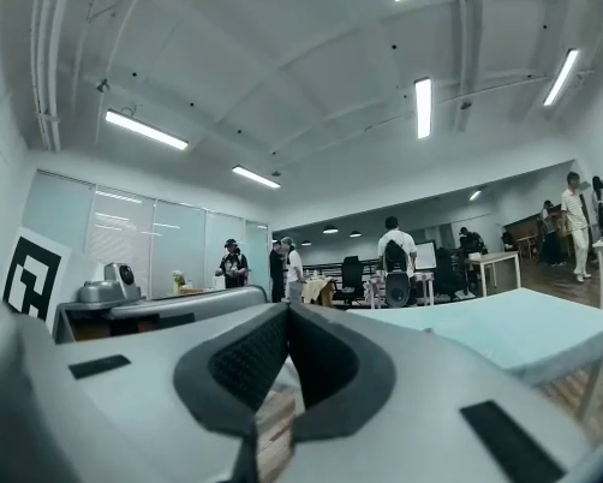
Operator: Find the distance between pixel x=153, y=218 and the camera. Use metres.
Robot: 2.606 m
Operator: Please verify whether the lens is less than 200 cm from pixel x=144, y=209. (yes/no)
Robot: no
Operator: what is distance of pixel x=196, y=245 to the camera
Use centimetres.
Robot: 328.5 cm
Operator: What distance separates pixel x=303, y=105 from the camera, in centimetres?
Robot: 254.9 cm
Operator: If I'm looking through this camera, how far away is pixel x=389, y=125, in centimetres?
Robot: 305.2 cm
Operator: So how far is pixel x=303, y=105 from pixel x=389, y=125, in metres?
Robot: 1.858 m
